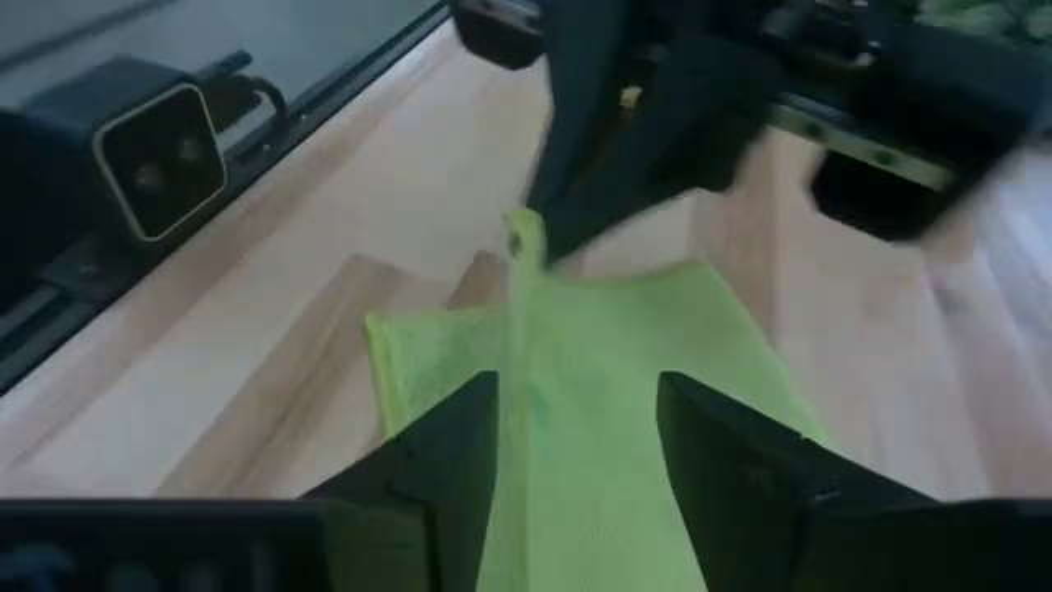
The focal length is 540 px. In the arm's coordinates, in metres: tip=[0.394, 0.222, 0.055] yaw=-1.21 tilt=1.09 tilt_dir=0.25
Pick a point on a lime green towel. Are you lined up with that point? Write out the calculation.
Lime green towel: pixel (579, 344)
Going straight down, the gripper lands at: (514, 506)
Error right in the picture ≈ 0.024 m
Error up in the picture ≈ 0.063 m
Picture right, in the arm's axes = (cos(yaw), sin(yaw)) = (cos(-1.21), sin(-1.21)) = (0.353, -0.936)
Picture up, in the arm's axes = (-sin(yaw), cos(yaw)) = (0.936, 0.353)
Move = error right × picture right + error up × picture up = 0.024 × (0.353, -0.936) + 0.063 × (0.936, 0.353) = (0.067, 0.000) m
Goal = tip + move = (0.394, 0.222) + (0.067, 0.000) = (0.461, 0.222) m
Length of the move = √(0.067² + 0.000²) = 0.067 m
Lined up (within 0.02 m)? 0.067 ≥ 0.02, so no
